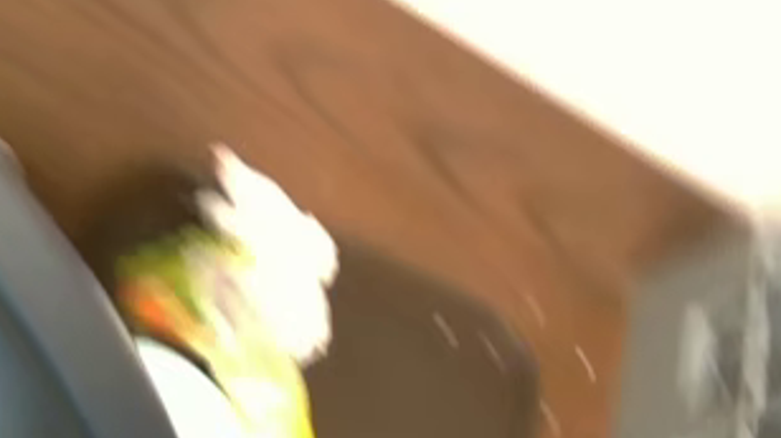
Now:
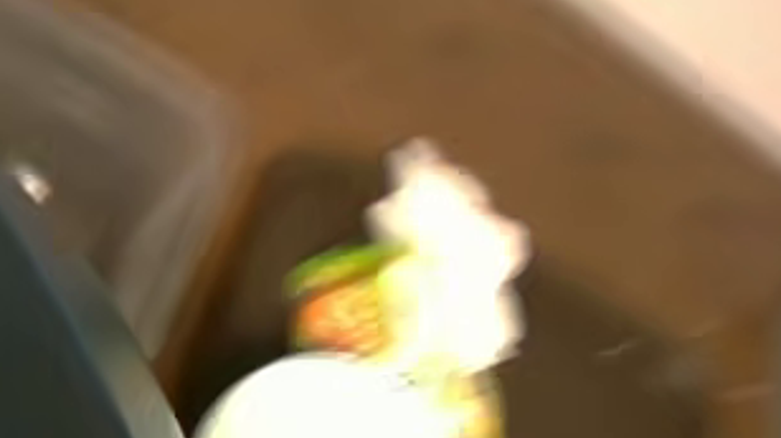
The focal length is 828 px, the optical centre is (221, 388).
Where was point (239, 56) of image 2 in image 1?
[80, 87]
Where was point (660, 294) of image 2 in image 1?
[494, 272]
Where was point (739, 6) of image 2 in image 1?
[553, 7]
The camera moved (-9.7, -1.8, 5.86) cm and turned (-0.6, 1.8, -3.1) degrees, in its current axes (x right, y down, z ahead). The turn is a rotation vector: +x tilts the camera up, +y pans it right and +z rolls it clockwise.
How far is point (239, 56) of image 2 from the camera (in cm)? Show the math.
In image 1: (80, 87)
Lens distortion: small
With the camera's turn undone = (80, 87) rotated by (0.6, -1.8, 3.1) degrees = (69, 67)
Parallax in x = 69 − 239 = -170 px
Pixels from centre = 69 − 221 = -152 px
Depth = (focal length × move right − pixels from centre × move ahead) / parallax = (828 × (-9.7) − (-152) × 5.86) / (-170) = (-8031.6 − (-890.72)) / (-170) = -7140.88 / (-170) = 42.0 cm
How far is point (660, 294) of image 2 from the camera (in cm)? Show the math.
In image 1: (494, 272)
Lens distortion: small
With the camera's turn undone = (494, 272) rotated by (0.6, -1.8, 3.1) degrees = (472, 278)
Parallax in x = 472 − 660 = -188 px
Pixels from centre = 472 − 221 = 251 px
Depth = (focal length × move right − pixels from centre × move ahead) / parallax = (828 × (-9.7) − 251 × 5.86) / (-188) = (-8031.6 − 1470.86) / (-188) = -9502.46 / (-188) = 50.5 cm
